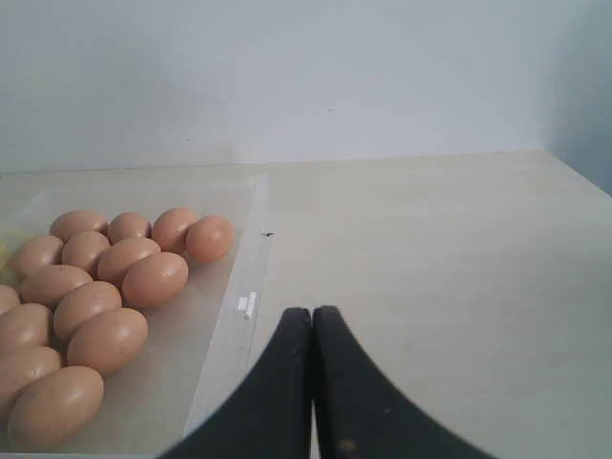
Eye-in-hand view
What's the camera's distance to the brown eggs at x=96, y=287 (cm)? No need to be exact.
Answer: 38 cm
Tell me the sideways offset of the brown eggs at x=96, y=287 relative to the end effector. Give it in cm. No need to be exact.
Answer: Left 17 cm
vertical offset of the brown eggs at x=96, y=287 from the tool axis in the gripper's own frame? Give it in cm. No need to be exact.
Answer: Down 12 cm
